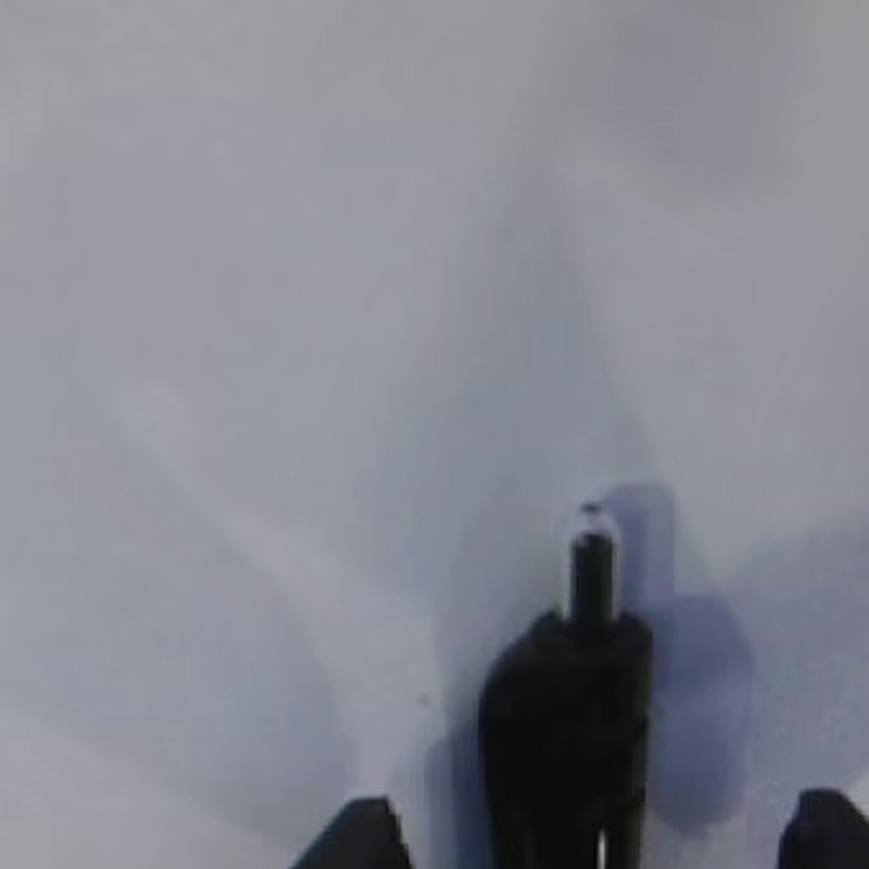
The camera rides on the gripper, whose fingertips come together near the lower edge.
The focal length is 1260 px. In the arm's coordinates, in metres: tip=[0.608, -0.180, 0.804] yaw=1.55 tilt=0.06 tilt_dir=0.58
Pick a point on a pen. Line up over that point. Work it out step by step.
Pen: at (566, 695)
Spot straight below the gripper: (583, 831)
Gap right in the picture ≈ -0.001 m
Gap up in the picture ≈ 0.016 m
Picture right, in the arm's axes = (cos(yaw), sin(yaw)) = (cos(1.55), sin(1.55)) = (0.021, 1.000)
Picture up, in the arm's axes = (-sin(yaw), cos(yaw)) = (-1.000, 0.021)
Move = gap right · picture right + gap up · picture up = -0.001 · (0.021, 1.000) + 0.016 · (-1.000, 0.021) = (-0.016, -0.001) m
Goal = tip + move = (0.608, -0.180) + (-0.016, -0.001) = (0.592, -0.181) m
Length of the move = √((-0.016)² + (-0.001)²) = 0.016 m
Lined up already (within 0.02 m)? 0.016 < 0.02, so yes
